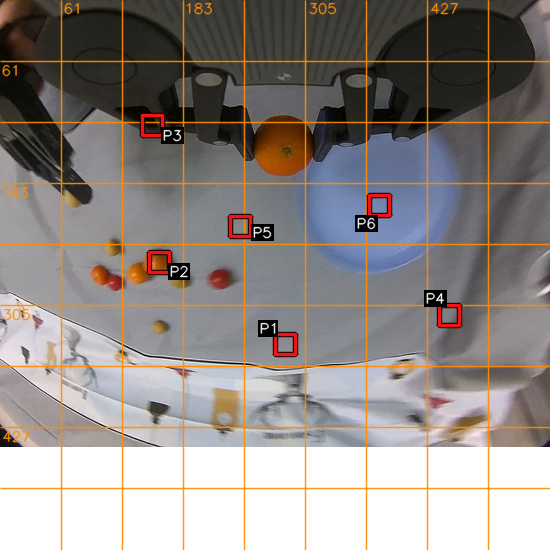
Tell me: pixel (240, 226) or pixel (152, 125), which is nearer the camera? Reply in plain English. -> Closer: pixel (152, 125)
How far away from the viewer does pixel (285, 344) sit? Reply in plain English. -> I'd say 0.410 meters.
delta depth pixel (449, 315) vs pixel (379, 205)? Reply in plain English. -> Depth difference is 0.055 meters.
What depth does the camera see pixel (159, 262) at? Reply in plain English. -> It's roughly 0.341 meters from the lens.
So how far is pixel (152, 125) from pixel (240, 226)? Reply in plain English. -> Estimated: 0.254 meters.
